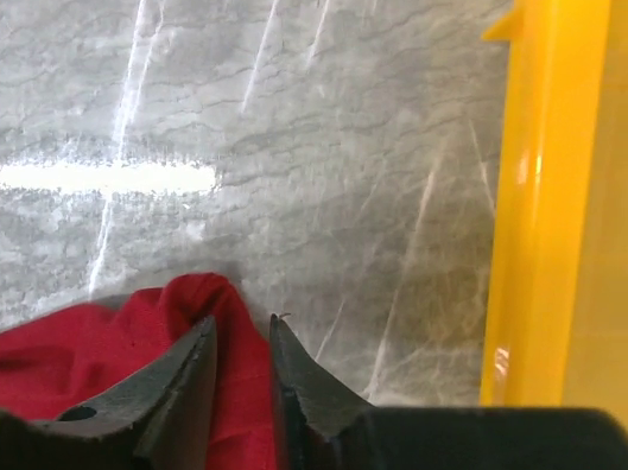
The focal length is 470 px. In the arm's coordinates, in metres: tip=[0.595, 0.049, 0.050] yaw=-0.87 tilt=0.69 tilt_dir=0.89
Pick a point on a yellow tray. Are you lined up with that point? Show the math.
Yellow tray: at (558, 298)
Spot straight below the gripper: (257, 303)
Gap right in the image: about 0.078 m
Gap up in the image: about 0.022 m
Image right, in the arm's axes = (cos(yaw), sin(yaw)) = (cos(-0.87), sin(-0.87)) = (0.645, -0.764)
Image up, in the arm's axes = (-sin(yaw), cos(yaw)) = (0.764, 0.645)
Move = gap right * image right + gap up * image up = 0.078 * (0.645, -0.764) + 0.022 * (0.764, 0.645) = (0.067, -0.045) m
New position = tip + move = (0.595, 0.049) + (0.067, -0.045) = (0.662, 0.004) m
Length of the move = sqrt(0.067^2 + (-0.045)^2) = 0.081 m
Lined up (within 0.02 m)? 0.081 >= 0.02, so no
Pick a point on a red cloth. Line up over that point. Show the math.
Red cloth: at (36, 369)
Spot straight below the gripper: (257, 303)
Gap right in the image: about -0.097 m
Gap up in the image: about -0.033 m
Image right, in the arm's axes = (cos(yaw), sin(yaw)) = (cos(-0.87), sin(-0.87)) = (0.645, -0.764)
Image up, in the arm's axes = (-sin(yaw), cos(yaw)) = (0.764, 0.645)
Move = gap right * image right + gap up * image up = -0.097 * (0.645, -0.764) + (-0.033) * (0.764, 0.645) = (-0.088, 0.053) m
New position = tip + move = (0.595, 0.049) + (-0.088, 0.053) = (0.507, 0.102) m
Length of the move = sqrt((-0.088)^2 + 0.053^2) = 0.103 m
Already lined up (within 0.02 m)? 0.103 >= 0.02, so no
